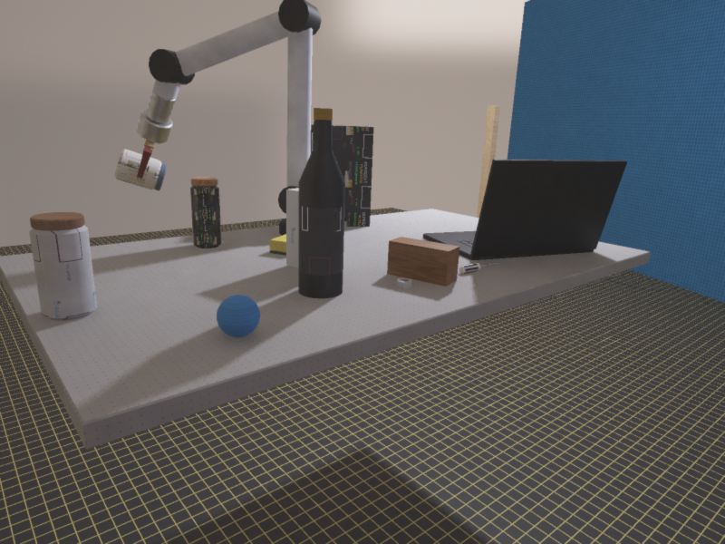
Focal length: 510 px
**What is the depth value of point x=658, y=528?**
about 156 centimetres

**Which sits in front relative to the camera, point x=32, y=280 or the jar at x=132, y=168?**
point x=32, y=280

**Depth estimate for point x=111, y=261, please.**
about 102 centimetres

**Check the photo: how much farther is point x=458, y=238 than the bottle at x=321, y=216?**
about 48 centimetres

